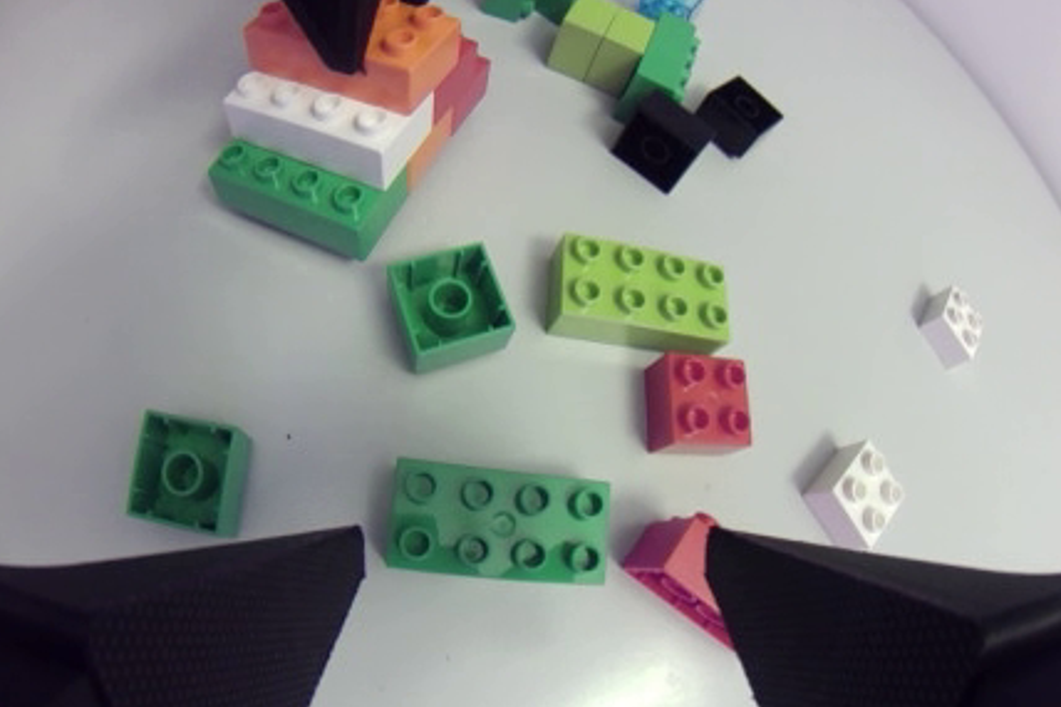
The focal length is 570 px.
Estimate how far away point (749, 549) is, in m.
0.086
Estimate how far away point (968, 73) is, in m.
0.421
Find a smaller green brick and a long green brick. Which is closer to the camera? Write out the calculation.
Smaller green brick: at (194, 452), depth ≈ 13.8 cm
Long green brick: at (633, 296), depth ≈ 18.6 cm
Comparison: 13.8 < 18.6
Answer: smaller green brick
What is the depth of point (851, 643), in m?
0.056
